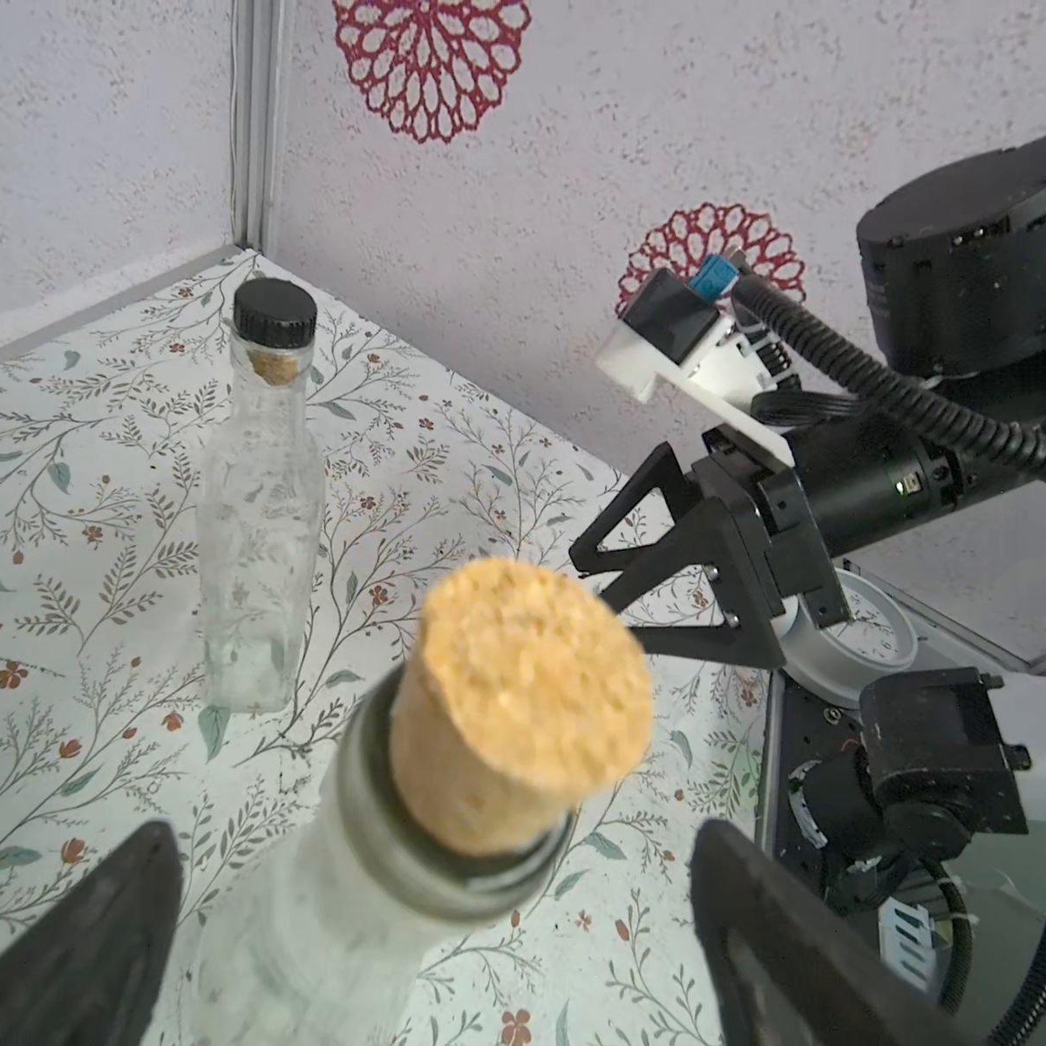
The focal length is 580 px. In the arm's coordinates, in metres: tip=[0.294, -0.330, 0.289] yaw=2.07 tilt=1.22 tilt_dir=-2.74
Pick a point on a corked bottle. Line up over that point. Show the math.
Corked bottle: at (261, 470)
Where the gripper would land: (305, 1008)
Gap right in the picture ≈ -0.057 m
Gap up in the picture ≈ 0.146 m
Picture right, in the arm's axes = (cos(yaw), sin(yaw)) = (cos(2.07), sin(2.07)) = (-0.479, 0.878)
Picture up, in the arm's axes = (-sin(yaw), cos(yaw)) = (-0.878, -0.479)
Move = gap right × picture right + gap up × picture up = -0.057 × (-0.479, 0.878) + 0.146 × (-0.878, -0.479) = (-0.101, -0.120) m
Goal = tip + move = (0.294, -0.330) + (-0.101, -0.120) = (0.193, -0.450) m
Distance to move = √((-0.101)² + (-0.120)²) = 0.157 m
Lined up before moving (within 0.02 m)? 0.157 ≥ 0.02, so no
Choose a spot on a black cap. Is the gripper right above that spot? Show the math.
Black cap: at (273, 307)
Where the gripper would land: (305, 1008)
Gap right in the picture ≈ -0.057 m
Gap up in the picture ≈ 0.160 m
Picture right, in the arm's axes = (cos(yaw), sin(yaw)) = (cos(2.07), sin(2.07)) = (-0.479, 0.878)
Picture up, in the arm's axes = (-sin(yaw), cos(yaw)) = (-0.878, -0.479)
Move = gap right × picture right + gap up × picture up = -0.057 × (-0.479, 0.878) + 0.160 × (-0.878, -0.479) = (-0.113, -0.127) m
Goal = tip + move = (0.294, -0.330) + (-0.113, -0.127) = (0.181, -0.457) m
Distance to move = √((-0.113)² + (-0.127)²) = 0.170 m
Lined up (within 0.02 m)? 0.170 ≥ 0.02, so no
